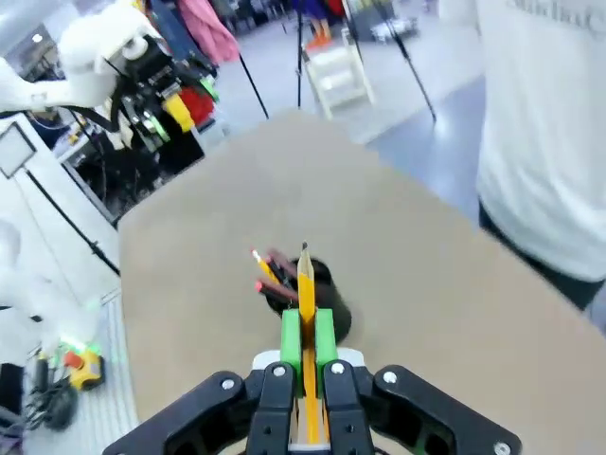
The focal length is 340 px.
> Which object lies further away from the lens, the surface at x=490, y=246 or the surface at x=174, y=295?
The surface at x=174, y=295.
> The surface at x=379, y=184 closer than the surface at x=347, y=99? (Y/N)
Y.
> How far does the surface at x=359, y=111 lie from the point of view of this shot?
2719 millimetres.
